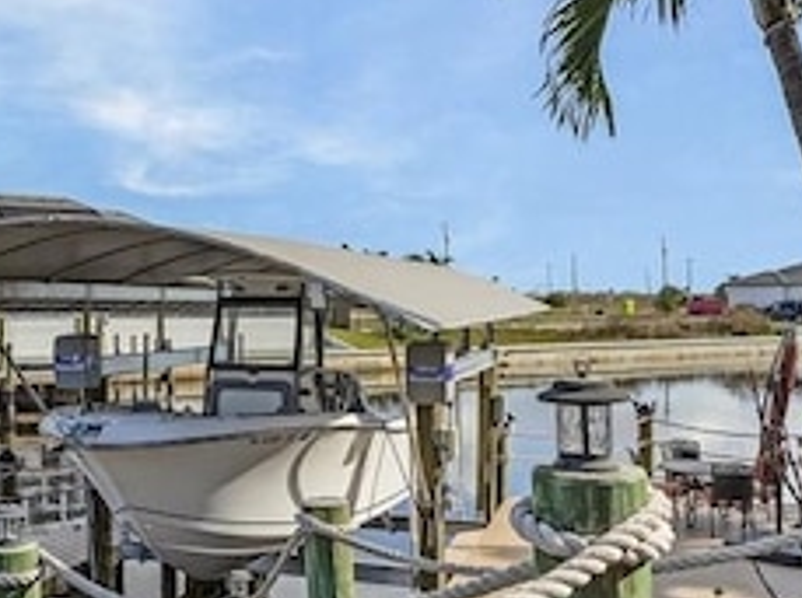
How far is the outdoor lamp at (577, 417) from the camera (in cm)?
171.0
